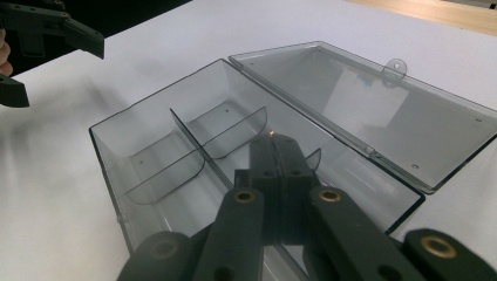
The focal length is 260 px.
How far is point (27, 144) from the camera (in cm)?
26.8
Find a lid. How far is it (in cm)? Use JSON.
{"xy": [420, 130], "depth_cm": 19.0}
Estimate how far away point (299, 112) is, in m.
0.163
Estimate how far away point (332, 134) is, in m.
0.146
